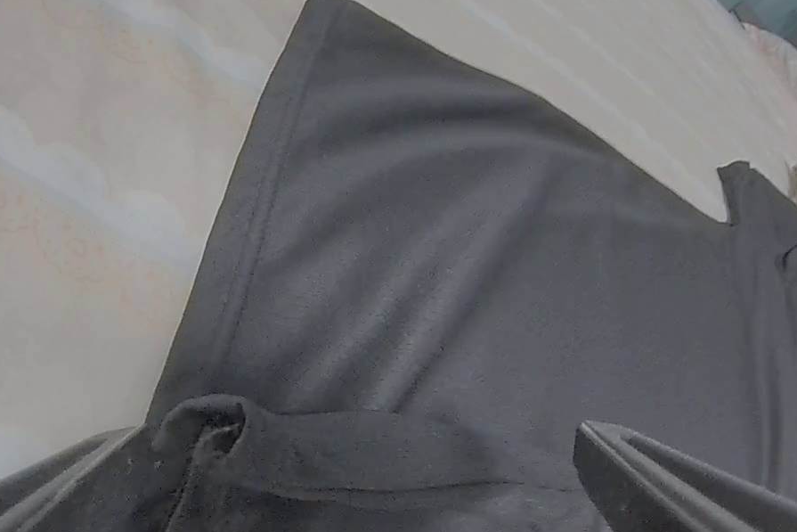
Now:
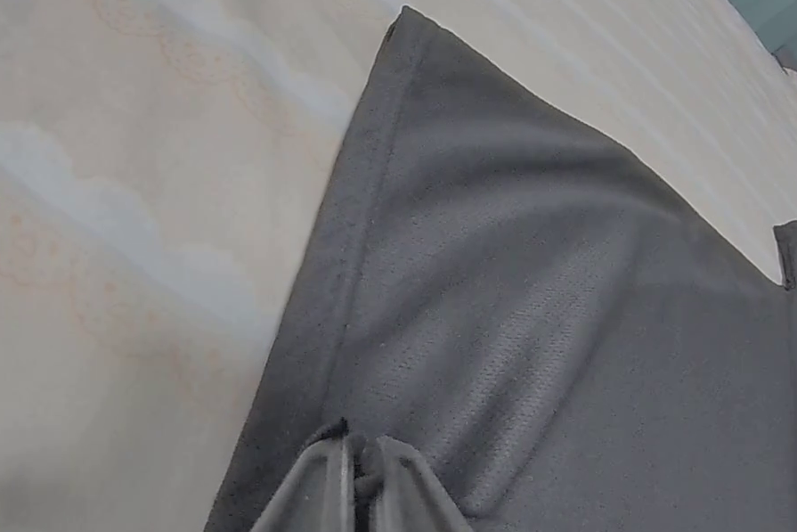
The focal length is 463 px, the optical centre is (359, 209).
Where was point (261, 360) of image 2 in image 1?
[191, 279]
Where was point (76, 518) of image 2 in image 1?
[42, 410]
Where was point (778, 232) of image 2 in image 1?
[722, 173]
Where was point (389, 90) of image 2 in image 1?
[302, 56]
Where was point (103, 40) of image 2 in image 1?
[53, 34]
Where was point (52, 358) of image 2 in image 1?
[21, 284]
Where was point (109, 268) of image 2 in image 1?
[64, 213]
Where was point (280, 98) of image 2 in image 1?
[204, 70]
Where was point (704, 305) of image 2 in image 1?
[627, 235]
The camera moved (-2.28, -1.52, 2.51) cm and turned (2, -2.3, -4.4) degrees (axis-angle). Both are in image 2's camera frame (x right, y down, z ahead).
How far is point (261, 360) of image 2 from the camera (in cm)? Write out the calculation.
Match in image 1: (191, 279)
Lens distortion: small
Corrected for the turn = (191, 279) rotated by (-2, 2.3, 4.4) degrees = (205, 282)
Disparity in y = 282 - 360 = -78 px
Pixels from centre = 282 - 209 = 73 px
Depth = (focal length * move down - pixels from centre * move ahead) / disparity = (463 * (-1.52) - 73 * 2.51) / (-78) = (-703.76 - 183.23) / (-78) = -886.99 / (-78) = 11.4 cm
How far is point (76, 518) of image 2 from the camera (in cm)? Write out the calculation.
Match in image 1: (42, 410)
Lens distortion: too large to triangulate
Depth by eye ~ 7.7 cm
